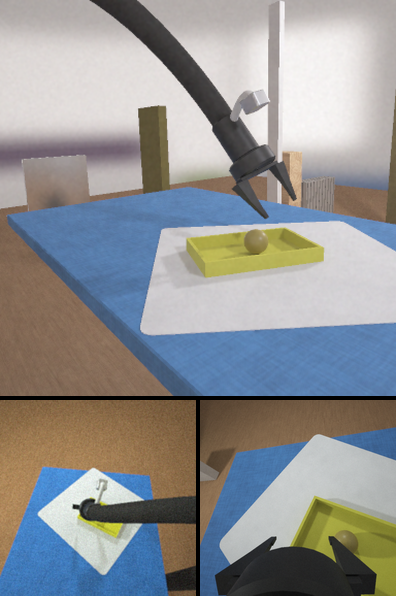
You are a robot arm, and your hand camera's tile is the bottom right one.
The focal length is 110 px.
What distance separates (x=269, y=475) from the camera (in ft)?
1.062

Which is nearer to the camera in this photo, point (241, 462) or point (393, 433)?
point (393, 433)

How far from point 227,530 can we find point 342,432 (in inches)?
54.49

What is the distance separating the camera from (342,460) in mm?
266

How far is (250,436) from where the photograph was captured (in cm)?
170.9

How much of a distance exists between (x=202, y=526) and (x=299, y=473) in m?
1.458

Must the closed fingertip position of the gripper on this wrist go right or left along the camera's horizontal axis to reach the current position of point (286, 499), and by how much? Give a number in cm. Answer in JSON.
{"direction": "left", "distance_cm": 3.4}

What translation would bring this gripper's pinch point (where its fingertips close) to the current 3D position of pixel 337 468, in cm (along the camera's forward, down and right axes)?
(10.3, -12.9, 8.8)

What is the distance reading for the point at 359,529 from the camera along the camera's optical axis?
0.194m

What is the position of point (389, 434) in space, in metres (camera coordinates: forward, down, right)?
(0.251, -0.156, 0.226)

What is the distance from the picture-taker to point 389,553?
6.54 inches

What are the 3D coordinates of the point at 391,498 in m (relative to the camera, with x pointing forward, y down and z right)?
(0.197, 0.001, 0.181)

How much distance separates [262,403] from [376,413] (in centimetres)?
183.2

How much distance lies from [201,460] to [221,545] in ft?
6.879

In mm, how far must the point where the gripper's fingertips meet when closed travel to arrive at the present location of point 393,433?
327

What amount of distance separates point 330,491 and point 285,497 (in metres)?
0.110

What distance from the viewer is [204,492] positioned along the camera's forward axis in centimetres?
150.9

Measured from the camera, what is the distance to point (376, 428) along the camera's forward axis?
1.079m

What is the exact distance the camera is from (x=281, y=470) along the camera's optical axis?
31.6cm

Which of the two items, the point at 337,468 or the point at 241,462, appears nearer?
the point at 337,468

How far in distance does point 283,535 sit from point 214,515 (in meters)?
0.212

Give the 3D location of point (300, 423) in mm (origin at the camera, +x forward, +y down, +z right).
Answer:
(1477, -977, 46)

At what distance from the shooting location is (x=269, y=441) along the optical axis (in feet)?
5.017
